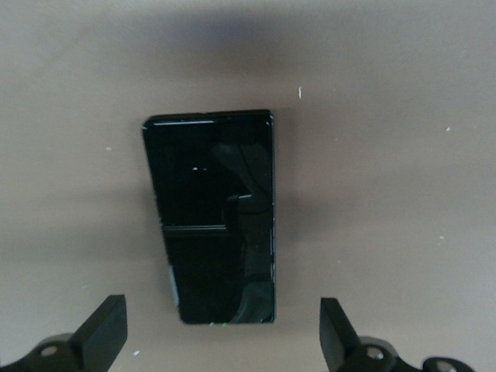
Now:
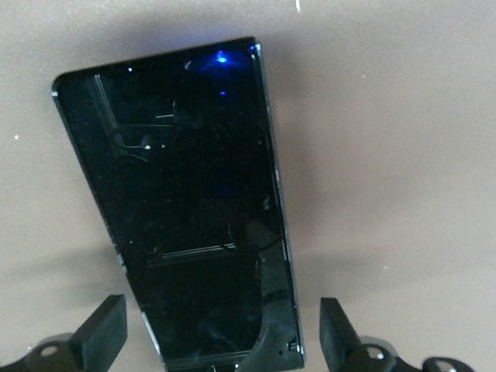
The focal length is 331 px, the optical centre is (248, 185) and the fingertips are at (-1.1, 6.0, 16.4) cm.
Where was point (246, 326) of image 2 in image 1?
[235, 291]
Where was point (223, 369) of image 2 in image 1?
[219, 319]
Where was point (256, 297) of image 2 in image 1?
[240, 274]
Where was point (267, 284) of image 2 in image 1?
[250, 266]
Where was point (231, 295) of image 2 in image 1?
[229, 269]
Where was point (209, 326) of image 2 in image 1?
[214, 287]
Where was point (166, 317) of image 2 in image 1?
[186, 276]
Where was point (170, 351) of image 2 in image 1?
[186, 300]
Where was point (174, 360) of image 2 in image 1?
[188, 306]
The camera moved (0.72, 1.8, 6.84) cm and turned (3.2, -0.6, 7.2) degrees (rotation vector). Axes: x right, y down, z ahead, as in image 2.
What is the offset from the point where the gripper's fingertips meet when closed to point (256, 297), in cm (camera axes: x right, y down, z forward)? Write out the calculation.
Same point in image 1: (240, 274)
Lens distortion: small
Without the rotation = (240, 274) rotated by (-3.2, 0.6, -7.2) degrees = (256, 294)
Shift in y = 294 - 297 = -3 px, too small to triangulate
Estimated depth ~ 14.7 cm
Right of the camera = (x - centre x) * depth / focal length = (256 - 248) * 14.7 / 331 = 0.4 cm
Down from the camera = (y - centre y) * depth / focal length = (297 - 185) * 14.7 / 331 = 5.0 cm
Offset = (right, down, depth) - fingertips = (0.4, 5.0, 14.7) - (-1.1, 6.0, 16.4) = (1.5, -1.0, -1.7) cm
Between the fingers? maybe
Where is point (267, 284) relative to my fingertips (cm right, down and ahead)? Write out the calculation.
Same point in image 1: (250, 266)
Lens distortion: small
Without the rotation = (250, 266) rotated by (-3.2, 0.6, -7.2) degrees = (265, 285)
Shift in x = 265 - 267 = -2 px, too small to triangulate
Estimated depth ~ 14.5 cm
Right of the camera = (x - centre x) * depth / focal length = (267 - 248) * 14.5 / 331 = 0.8 cm
Down from the camera = (y - centre y) * depth / focal length = (284 - 185) * 14.5 / 331 = 4.3 cm
Offset = (right, down, depth) - fingertips = (0.8, 4.3, 14.5) - (-1.1, 6.0, 16.4) = (1.9, -1.7, -1.9) cm
Between the fingers? maybe
